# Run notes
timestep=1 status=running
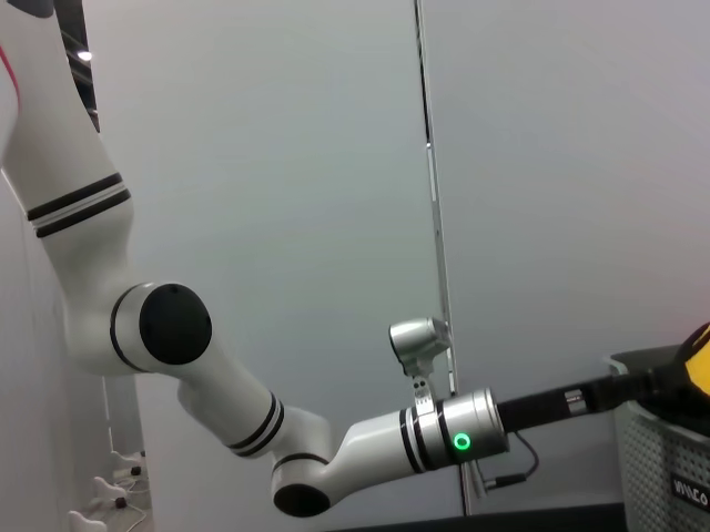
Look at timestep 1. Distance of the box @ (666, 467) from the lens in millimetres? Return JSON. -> {"result_mm": 610}
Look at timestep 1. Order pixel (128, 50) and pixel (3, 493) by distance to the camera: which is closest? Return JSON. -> {"result": "pixel (128, 50)"}
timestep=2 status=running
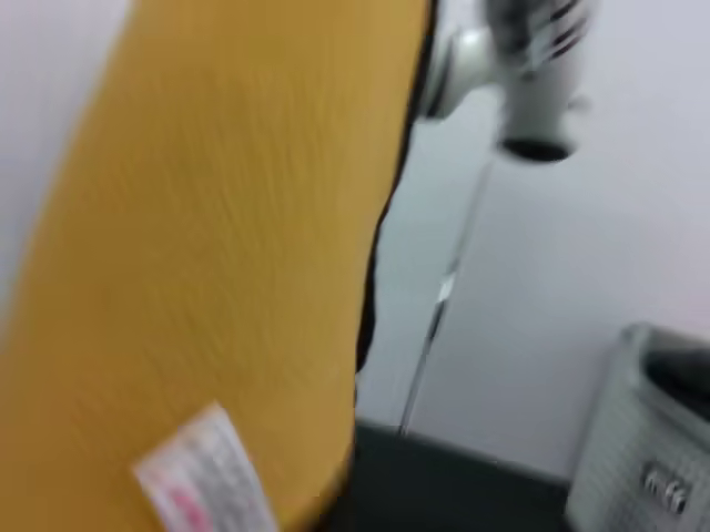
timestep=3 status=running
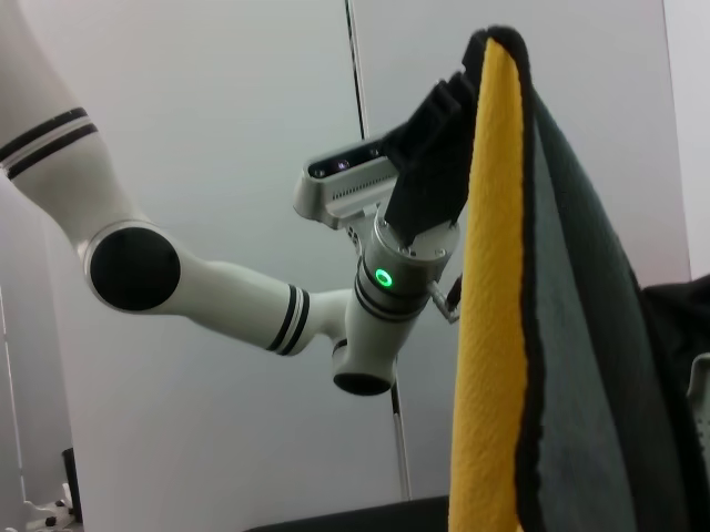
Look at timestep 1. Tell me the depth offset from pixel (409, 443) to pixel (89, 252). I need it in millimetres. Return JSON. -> {"result_mm": -102}
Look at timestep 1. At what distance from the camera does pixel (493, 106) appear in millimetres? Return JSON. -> {"result_mm": 786}
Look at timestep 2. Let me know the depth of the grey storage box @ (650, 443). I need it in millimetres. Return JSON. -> {"result_mm": 527}
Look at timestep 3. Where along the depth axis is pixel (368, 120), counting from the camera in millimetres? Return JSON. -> {"result_mm": 826}
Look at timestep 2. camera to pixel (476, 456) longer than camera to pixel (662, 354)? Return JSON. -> {"result": true}
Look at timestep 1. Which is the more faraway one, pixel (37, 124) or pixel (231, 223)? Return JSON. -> {"result": "pixel (231, 223)"}
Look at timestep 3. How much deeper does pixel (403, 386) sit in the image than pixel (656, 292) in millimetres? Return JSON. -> {"result_mm": 187}
